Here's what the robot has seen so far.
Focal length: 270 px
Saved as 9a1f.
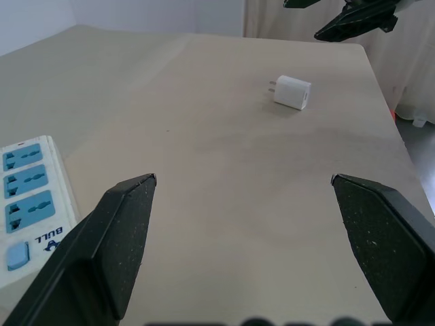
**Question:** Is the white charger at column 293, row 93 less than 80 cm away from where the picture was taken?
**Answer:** yes

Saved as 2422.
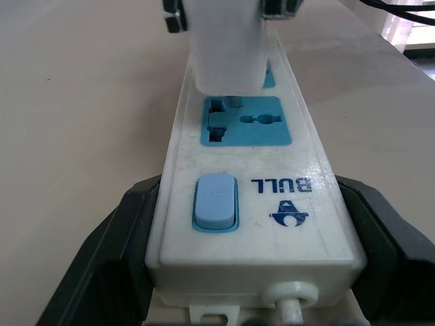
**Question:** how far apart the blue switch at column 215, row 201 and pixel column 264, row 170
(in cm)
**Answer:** 2.1 cm

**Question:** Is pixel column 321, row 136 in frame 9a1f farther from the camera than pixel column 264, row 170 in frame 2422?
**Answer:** yes

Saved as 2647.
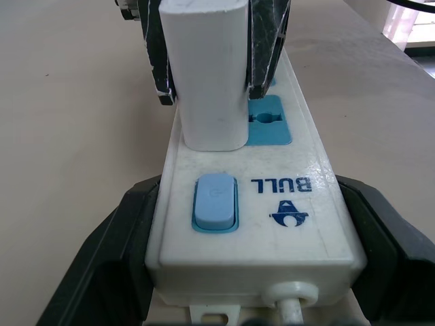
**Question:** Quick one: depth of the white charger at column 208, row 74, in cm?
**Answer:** 7.1 cm

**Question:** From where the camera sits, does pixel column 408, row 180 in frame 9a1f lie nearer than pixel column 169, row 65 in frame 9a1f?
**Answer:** yes

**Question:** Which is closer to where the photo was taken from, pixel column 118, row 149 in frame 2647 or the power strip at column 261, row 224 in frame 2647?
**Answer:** the power strip at column 261, row 224 in frame 2647

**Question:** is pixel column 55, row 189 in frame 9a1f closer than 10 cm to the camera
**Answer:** no

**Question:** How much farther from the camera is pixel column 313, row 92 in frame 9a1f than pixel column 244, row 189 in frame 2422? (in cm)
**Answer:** 35.9 cm

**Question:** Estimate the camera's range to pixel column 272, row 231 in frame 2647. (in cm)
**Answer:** 7.1 cm

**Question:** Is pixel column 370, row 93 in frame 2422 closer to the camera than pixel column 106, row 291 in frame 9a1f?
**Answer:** no

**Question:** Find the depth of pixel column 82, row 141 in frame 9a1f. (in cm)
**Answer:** 34.7 cm

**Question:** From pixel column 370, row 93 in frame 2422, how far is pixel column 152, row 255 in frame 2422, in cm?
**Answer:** 17.9 cm

